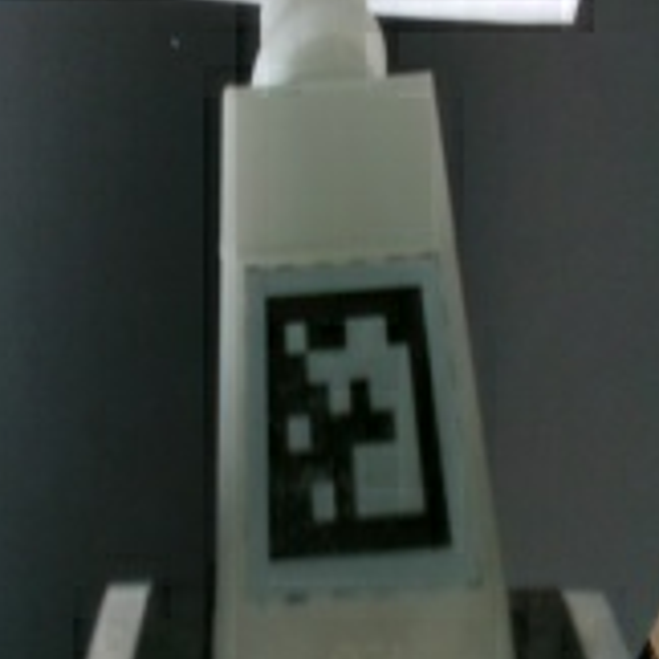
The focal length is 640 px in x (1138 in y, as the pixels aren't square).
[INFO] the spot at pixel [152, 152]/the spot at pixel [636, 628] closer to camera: the spot at pixel [152, 152]
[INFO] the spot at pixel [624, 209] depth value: 239 mm
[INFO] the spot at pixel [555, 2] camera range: 169 mm
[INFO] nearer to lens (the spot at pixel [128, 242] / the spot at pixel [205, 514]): the spot at pixel [128, 242]
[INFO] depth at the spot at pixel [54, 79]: 196 mm
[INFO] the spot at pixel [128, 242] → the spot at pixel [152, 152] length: 24 mm
